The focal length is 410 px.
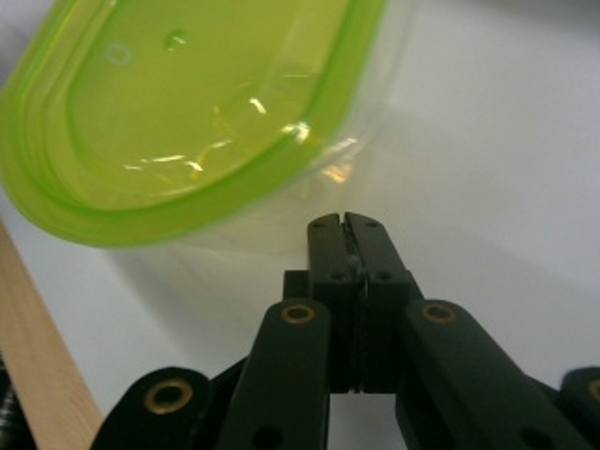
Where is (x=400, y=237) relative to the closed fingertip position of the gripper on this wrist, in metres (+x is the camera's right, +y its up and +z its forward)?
(0.020, 0.003, 0.010)

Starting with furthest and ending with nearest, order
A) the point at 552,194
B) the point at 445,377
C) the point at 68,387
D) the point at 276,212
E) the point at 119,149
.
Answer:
the point at 119,149 > the point at 68,387 > the point at 276,212 > the point at 552,194 > the point at 445,377

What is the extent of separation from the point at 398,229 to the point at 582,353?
56 mm

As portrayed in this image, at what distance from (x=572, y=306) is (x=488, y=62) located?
8.1 centimetres

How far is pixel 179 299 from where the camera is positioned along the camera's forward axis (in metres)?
0.147

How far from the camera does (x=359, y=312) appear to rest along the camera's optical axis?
3.04 inches

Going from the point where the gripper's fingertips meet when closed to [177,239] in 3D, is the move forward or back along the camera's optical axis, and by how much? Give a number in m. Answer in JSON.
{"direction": "forward", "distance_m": 0.039}

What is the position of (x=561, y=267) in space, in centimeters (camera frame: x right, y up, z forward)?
(6.9, -1.1, 10.6)

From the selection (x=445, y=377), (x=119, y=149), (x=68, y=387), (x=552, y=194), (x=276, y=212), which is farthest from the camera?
(x=119, y=149)

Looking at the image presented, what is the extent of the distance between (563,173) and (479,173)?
22 millimetres

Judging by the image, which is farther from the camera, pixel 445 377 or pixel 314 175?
pixel 314 175

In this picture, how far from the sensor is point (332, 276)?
79mm

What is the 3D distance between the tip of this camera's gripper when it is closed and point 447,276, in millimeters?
33

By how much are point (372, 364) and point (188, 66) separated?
160 mm

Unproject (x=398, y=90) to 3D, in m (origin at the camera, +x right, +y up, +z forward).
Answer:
(0.034, 0.047, 0.142)

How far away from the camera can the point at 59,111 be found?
207 mm

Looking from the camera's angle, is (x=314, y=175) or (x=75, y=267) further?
(x=75, y=267)

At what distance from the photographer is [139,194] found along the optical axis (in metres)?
0.169

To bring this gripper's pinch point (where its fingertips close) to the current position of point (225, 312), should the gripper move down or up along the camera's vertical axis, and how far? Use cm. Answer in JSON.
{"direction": "down", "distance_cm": 2.0}

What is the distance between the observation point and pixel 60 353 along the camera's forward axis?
17.1 cm

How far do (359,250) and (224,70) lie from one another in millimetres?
122

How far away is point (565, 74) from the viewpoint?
4.81 inches

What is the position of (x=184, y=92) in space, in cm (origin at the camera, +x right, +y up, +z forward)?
(-5.1, 5.8, 18.0)

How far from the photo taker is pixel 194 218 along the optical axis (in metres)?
0.148

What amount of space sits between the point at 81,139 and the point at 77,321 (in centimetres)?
8.7

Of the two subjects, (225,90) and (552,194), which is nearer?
(552,194)

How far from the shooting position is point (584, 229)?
0.349ft
